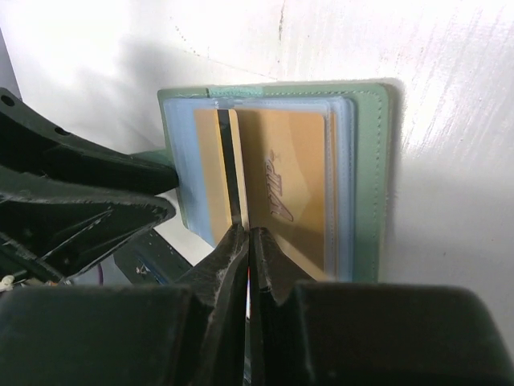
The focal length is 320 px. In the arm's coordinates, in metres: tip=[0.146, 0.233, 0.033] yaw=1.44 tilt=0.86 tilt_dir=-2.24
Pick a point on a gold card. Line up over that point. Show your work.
Gold card: pixel (283, 142)
Spot straight below the gripper: (269, 219)
Gap right in the picture: about 0.006 m
Gap up in the picture: about 0.041 m
Picture right, in the arm's axes = (cos(yaw), sin(yaw)) = (cos(1.44), sin(1.44)) = (0.130, 0.991)
Picture up, in the arm's axes = (-sin(yaw), cos(yaw)) = (-0.991, 0.130)
Move = gap right * picture right + gap up * picture up = 0.006 * (0.130, 0.991) + 0.041 * (-0.991, 0.130) = (-0.040, 0.011) m
Goal = tip + move = (0.146, 0.233) + (-0.040, 0.011) = (0.106, 0.244) m
Length of the move = sqrt((-0.040)^2 + 0.011^2) = 0.041 m
Lined up before the move (within 0.02 m)? 0.041 >= 0.02, so no
